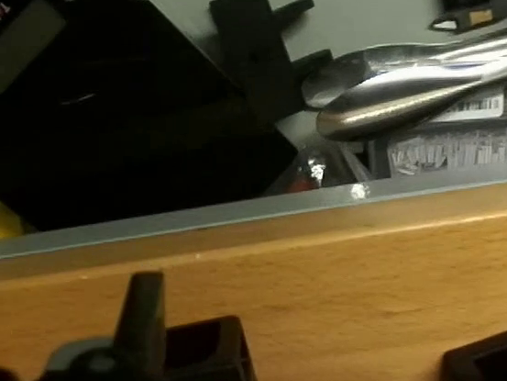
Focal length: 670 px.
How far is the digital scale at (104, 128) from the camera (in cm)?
40.2
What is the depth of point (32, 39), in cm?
38.0
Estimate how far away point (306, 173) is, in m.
0.395
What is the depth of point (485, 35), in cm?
39.8
